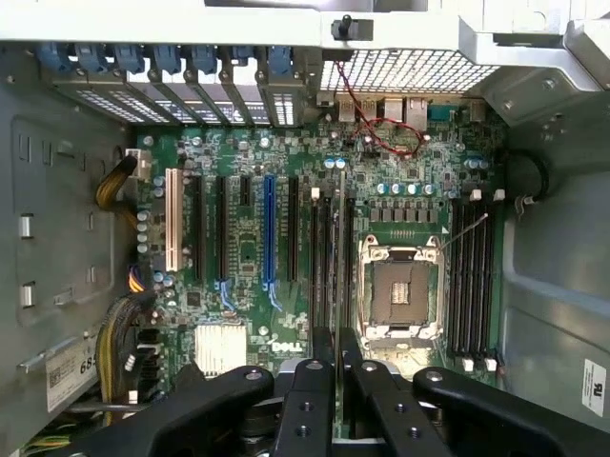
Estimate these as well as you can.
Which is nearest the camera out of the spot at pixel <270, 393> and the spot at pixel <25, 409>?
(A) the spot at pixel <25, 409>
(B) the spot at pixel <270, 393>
(B)
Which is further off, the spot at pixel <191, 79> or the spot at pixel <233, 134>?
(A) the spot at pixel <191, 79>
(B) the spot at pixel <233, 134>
(B)
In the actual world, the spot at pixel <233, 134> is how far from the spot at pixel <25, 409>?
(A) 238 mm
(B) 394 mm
(A)
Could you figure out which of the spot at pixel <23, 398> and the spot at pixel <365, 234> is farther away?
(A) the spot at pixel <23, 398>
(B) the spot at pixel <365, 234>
(B)
